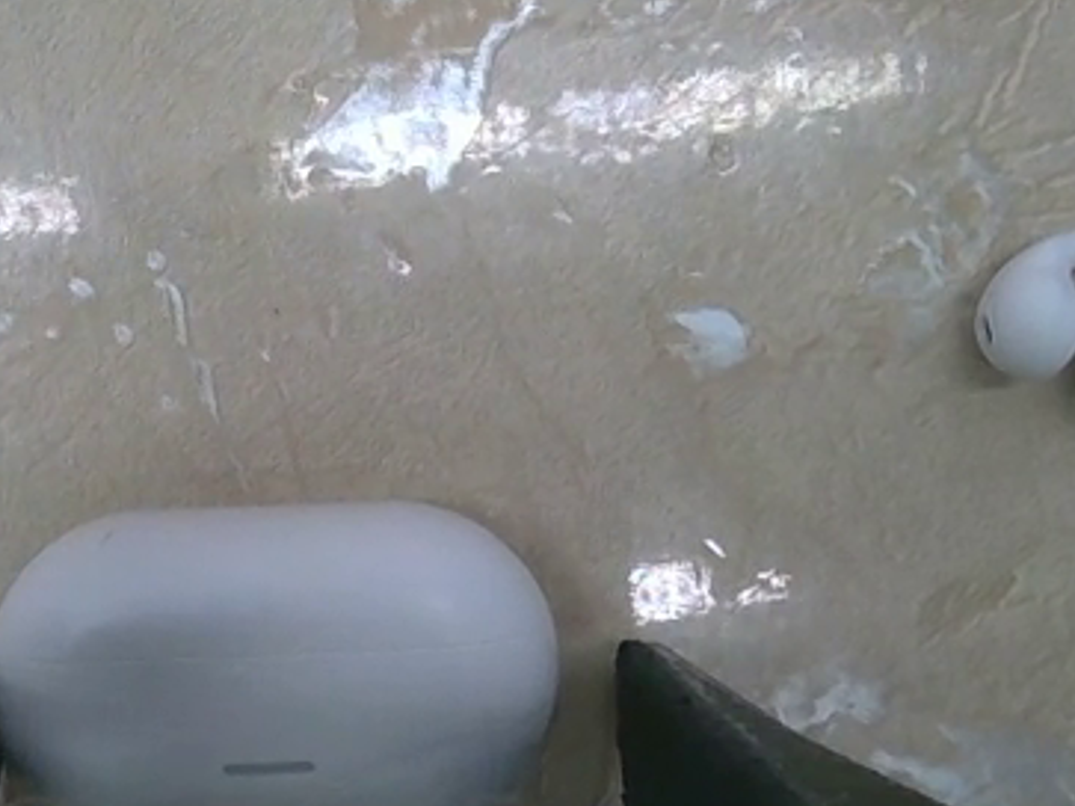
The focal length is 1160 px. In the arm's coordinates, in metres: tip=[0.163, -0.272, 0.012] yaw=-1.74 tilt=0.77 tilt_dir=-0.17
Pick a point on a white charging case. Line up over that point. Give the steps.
White charging case: at (270, 647)
Spot straight below the gripper: (307, 671)
Offset right in the image ≈ -0.003 m
Offset up in the image ≈ 0.008 m
Image right, in the arm's axes = (cos(yaw), sin(yaw)) = (cos(-1.74), sin(-1.74)) = (-0.168, -0.986)
Image up, in the arm's axes = (-sin(yaw), cos(yaw)) = (0.986, -0.168)
Move = offset right × image right + offset up × image up = -0.003 × (-0.168, -0.986) + 0.008 × (0.986, -0.168) = (0.008, 0.002) m
New position = tip + move = (0.163, -0.272) + (0.008, 0.002) = (0.171, -0.270) m
Distance to move = √(0.008² + 0.002²) = 0.008 m
Already lined up (within 0.02 m)? 0.008 < 0.02, so yes
